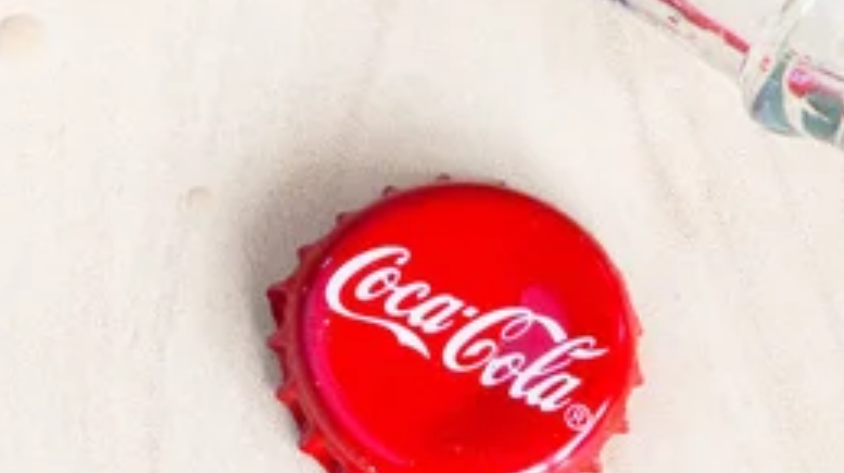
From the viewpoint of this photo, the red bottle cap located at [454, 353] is 0.283 metres away.
